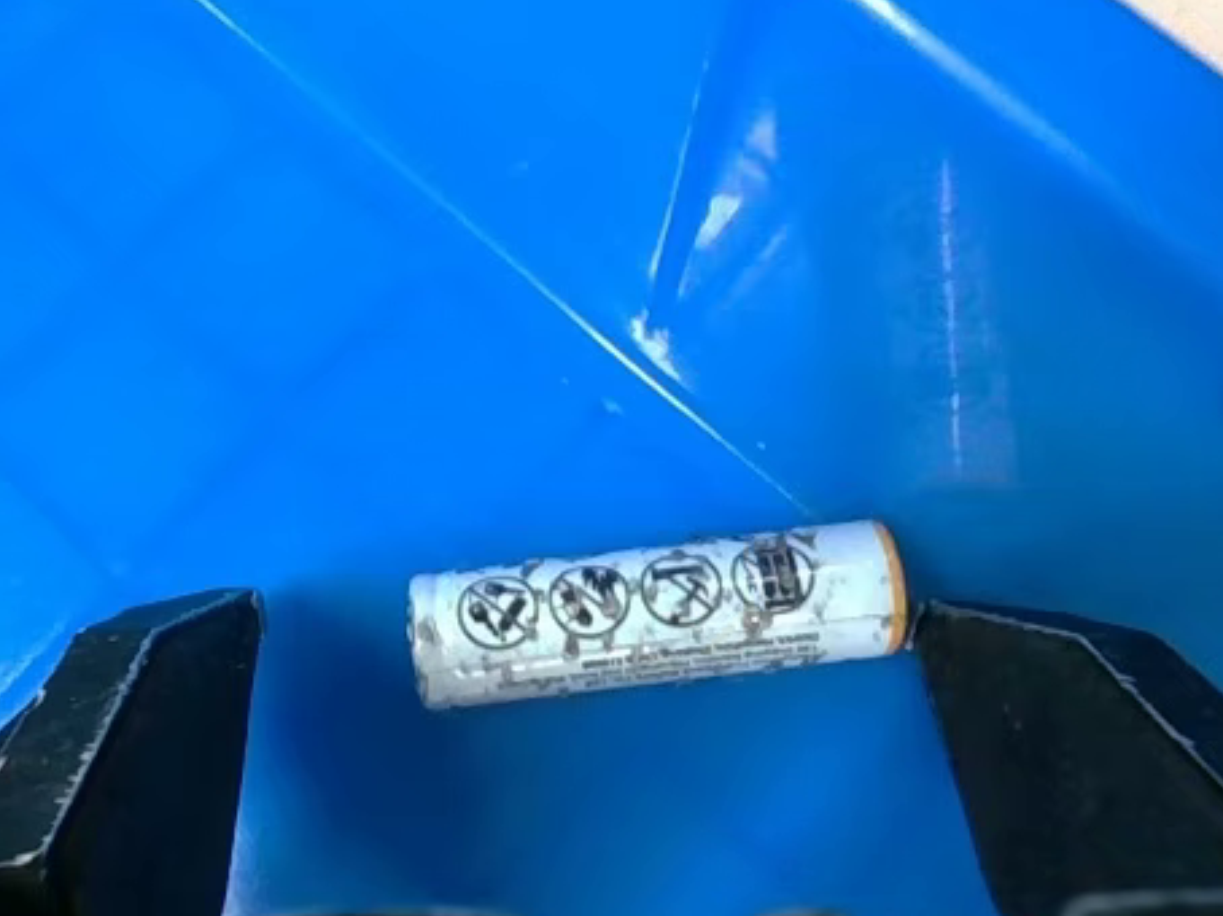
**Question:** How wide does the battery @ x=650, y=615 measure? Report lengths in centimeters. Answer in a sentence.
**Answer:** The span of the battery @ x=650, y=615 from edge to edge is 1.2 centimeters.

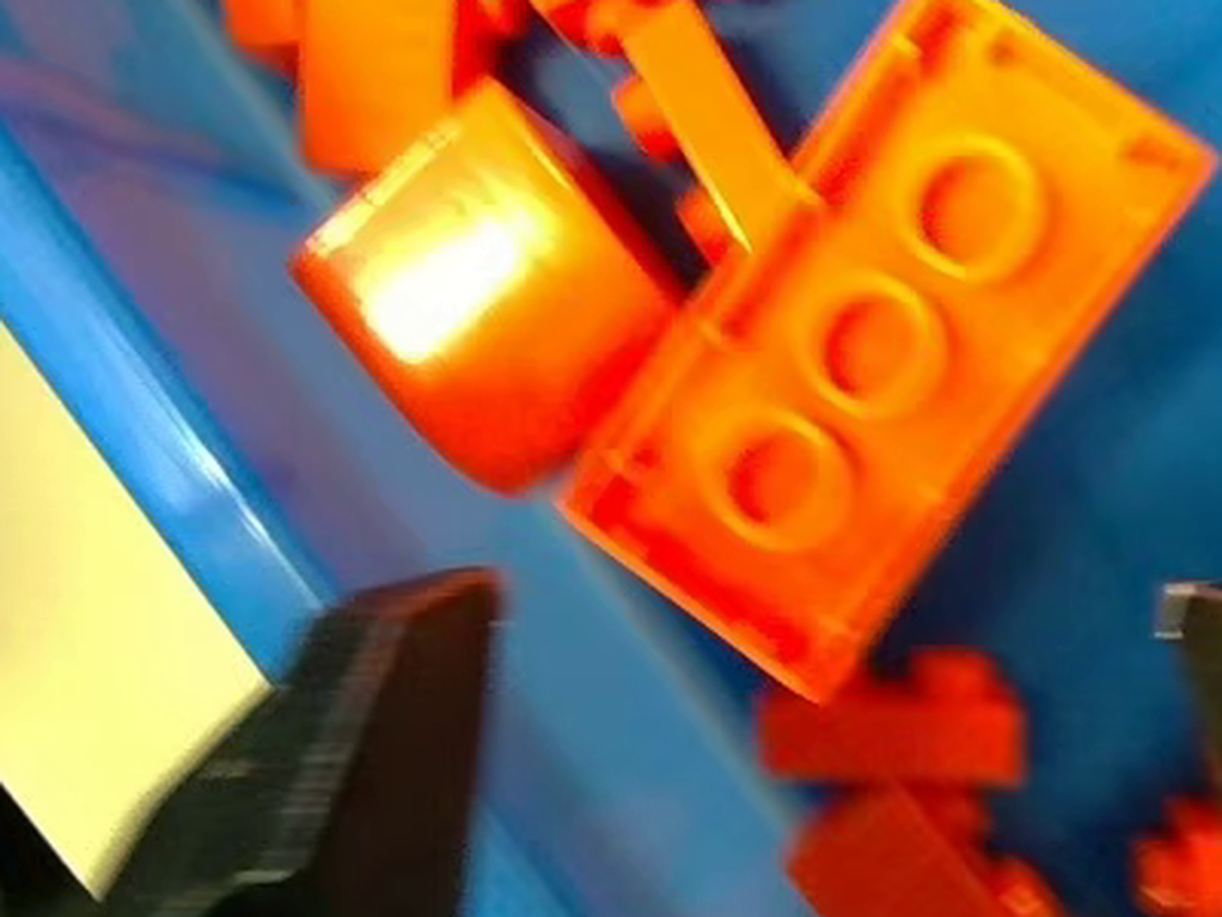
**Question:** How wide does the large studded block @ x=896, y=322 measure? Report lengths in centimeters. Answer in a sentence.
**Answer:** The span of the large studded block @ x=896, y=322 from edge to edge is 3.0 centimeters.

